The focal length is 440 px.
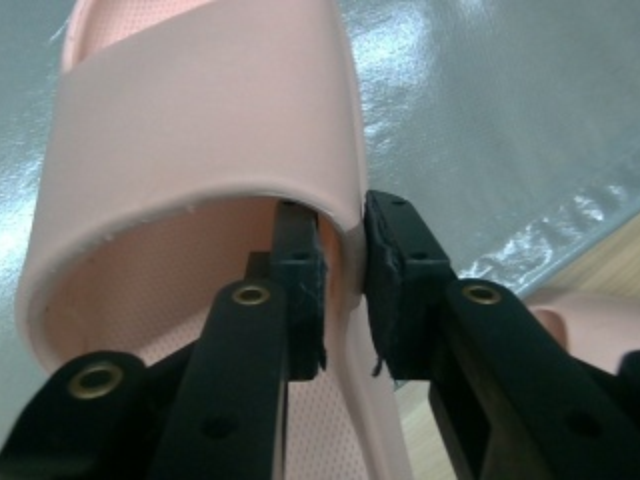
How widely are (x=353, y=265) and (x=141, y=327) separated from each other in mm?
96

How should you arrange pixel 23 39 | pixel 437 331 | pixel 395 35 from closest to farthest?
pixel 437 331, pixel 23 39, pixel 395 35

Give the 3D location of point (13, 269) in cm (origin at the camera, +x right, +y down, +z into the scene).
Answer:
(-22.8, 2.2, 31.5)

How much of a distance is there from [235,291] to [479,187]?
0.349 meters

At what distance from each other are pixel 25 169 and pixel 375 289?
0.326 meters

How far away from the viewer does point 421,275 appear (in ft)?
0.269

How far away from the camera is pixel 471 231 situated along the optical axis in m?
0.381

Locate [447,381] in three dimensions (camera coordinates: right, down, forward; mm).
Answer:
(23, 26, 79)

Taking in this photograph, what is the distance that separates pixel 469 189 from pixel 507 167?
44 mm

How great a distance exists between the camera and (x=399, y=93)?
0.381 metres

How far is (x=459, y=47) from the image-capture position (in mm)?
398

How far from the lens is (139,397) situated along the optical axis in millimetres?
59

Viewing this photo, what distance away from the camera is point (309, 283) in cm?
8.5

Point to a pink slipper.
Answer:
(187, 121)

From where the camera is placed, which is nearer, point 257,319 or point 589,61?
point 257,319

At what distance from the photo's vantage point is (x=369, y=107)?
373 millimetres

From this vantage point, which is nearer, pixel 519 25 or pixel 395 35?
pixel 395 35

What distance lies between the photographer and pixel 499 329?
0.225ft
